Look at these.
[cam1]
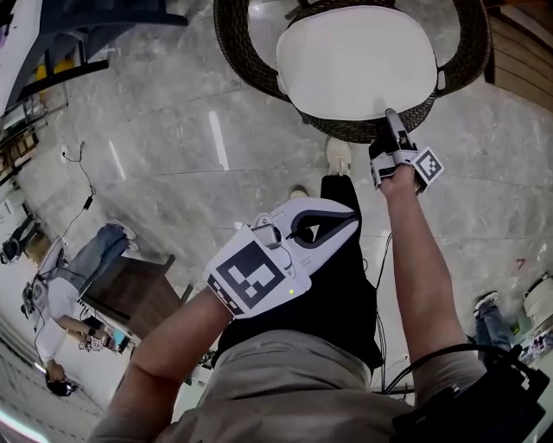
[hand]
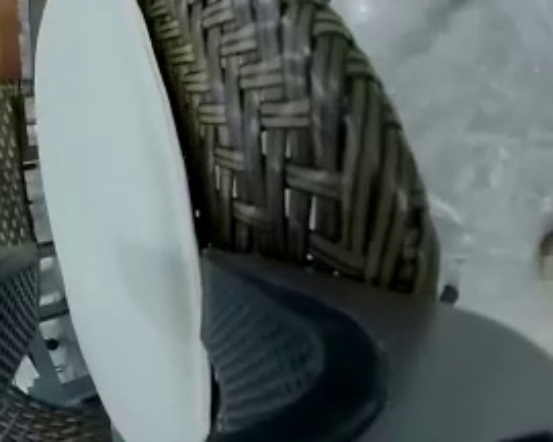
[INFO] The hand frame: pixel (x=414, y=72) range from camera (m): 0.408
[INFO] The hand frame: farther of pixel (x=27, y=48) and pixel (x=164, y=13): pixel (x=27, y=48)
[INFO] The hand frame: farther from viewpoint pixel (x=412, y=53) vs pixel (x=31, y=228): pixel (x=412, y=53)
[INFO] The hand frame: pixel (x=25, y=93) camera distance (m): 0.267
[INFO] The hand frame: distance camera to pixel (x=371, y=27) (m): 0.411
